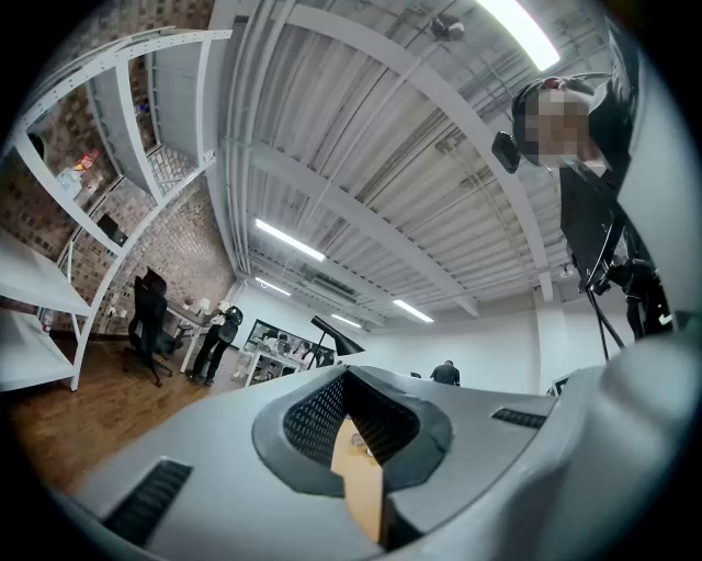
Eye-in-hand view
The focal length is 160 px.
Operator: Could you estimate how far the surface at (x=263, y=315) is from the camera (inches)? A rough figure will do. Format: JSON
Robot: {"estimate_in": 211}
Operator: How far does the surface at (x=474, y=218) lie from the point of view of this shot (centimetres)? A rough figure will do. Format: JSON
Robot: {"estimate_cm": 180}
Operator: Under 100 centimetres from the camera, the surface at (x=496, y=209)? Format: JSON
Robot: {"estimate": false}
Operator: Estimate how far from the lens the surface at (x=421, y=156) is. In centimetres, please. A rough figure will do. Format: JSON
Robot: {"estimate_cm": 142}
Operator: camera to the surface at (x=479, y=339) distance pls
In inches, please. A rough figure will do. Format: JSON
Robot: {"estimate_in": 122}
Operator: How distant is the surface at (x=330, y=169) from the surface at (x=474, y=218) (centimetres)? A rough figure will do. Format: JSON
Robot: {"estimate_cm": 194}
